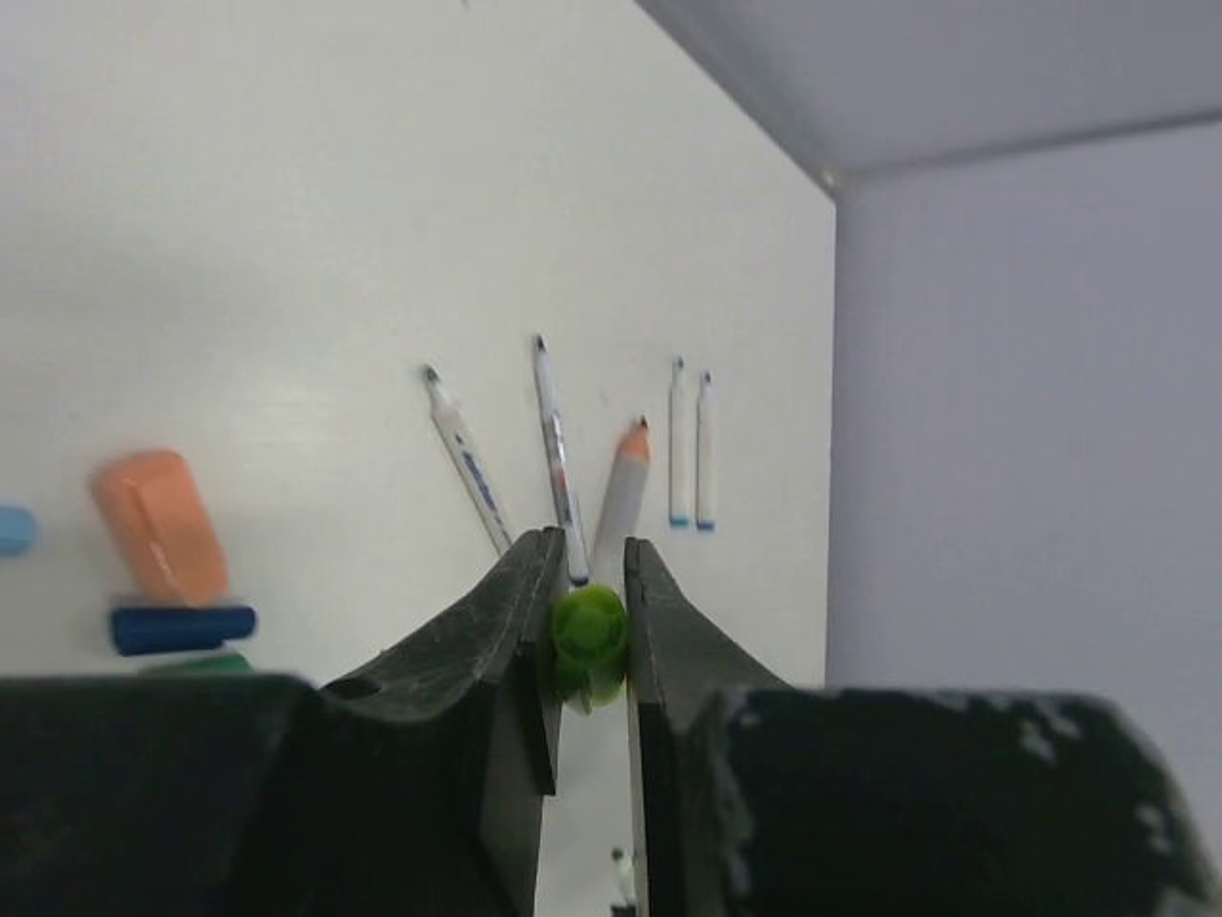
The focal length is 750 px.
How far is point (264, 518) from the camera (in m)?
0.251
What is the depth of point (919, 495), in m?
0.803
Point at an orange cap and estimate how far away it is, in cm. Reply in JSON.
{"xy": [159, 526], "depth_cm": 20.6}
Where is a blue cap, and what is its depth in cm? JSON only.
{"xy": [180, 625], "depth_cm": 21.8}
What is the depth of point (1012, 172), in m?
0.751
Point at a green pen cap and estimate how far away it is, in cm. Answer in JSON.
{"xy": [592, 646], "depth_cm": 11.4}
